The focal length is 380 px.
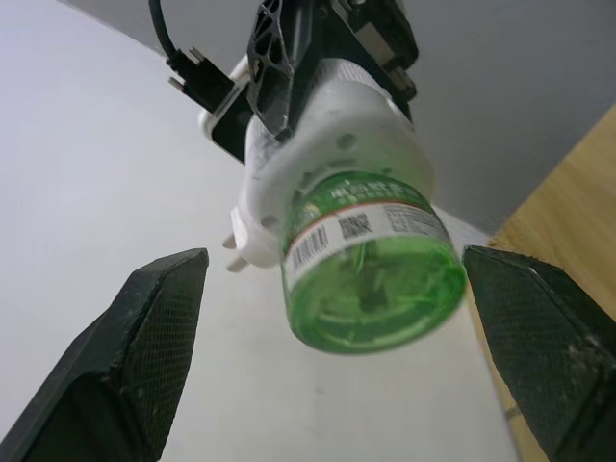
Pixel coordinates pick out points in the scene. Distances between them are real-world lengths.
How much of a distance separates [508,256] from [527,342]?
0.066 ft

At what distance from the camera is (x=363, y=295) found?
0.323ft

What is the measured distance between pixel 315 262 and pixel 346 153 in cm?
3.9

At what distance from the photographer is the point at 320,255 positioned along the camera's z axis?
90 millimetres

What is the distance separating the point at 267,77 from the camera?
0.408 ft

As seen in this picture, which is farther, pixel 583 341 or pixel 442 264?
pixel 442 264

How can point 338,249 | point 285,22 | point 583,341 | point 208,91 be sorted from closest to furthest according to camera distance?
1. point 583,341
2. point 338,249
3. point 285,22
4. point 208,91

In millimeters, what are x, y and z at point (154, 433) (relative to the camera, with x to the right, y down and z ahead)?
(-27, 37, 68)

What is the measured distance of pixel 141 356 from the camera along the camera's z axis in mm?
64

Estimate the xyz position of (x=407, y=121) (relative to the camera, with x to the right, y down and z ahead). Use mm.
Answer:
(32, -33, 121)

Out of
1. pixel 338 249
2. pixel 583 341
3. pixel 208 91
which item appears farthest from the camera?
pixel 208 91

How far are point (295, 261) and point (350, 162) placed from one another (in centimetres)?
3.7

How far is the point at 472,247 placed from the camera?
98mm

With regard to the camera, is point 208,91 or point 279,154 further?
point 208,91

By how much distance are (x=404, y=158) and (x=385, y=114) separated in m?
0.016

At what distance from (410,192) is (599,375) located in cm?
5.9

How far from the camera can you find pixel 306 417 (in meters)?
0.285

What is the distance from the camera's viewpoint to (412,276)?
0.097m

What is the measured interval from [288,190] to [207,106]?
9.1cm

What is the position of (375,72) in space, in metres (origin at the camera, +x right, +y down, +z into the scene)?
(0.029, -0.064, 0.158)

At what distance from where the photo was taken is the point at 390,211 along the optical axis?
94mm

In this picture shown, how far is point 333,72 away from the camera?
0.405ft

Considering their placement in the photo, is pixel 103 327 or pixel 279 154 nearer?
pixel 103 327
